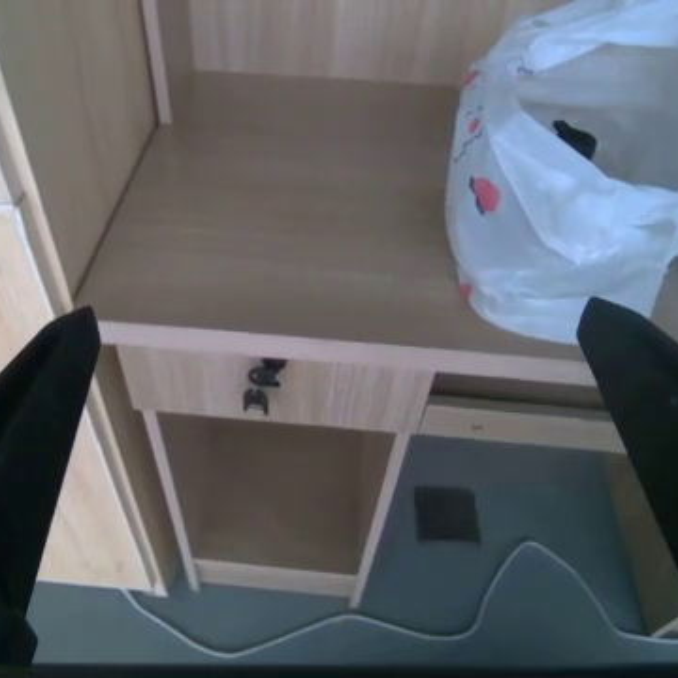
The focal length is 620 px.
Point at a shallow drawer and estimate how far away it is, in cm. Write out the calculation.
Pixel: (347, 396)
Edges: (126, 379), (425, 402)
Apparent size = sqrt((425 - 126)**2 + (402 - 379)**2) = 300 px
Actual size ~ 28.3 cm
Distance = focal length * actual size / apparent size = 620 * 28.3 / 300 = 58.5 cm
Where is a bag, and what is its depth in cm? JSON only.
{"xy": [569, 226], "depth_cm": 41.1}
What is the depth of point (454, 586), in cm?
105.4
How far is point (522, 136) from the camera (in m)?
0.41
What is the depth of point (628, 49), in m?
0.58
